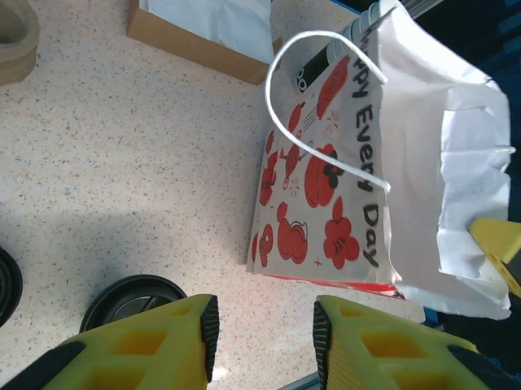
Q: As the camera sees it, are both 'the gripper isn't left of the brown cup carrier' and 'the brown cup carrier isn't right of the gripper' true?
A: yes
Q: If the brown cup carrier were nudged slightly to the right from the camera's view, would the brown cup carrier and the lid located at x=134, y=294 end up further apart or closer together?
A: closer together
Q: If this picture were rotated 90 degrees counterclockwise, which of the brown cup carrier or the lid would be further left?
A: the brown cup carrier
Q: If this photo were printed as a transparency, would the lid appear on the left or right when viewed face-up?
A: left
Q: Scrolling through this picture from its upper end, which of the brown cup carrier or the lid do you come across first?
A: the brown cup carrier
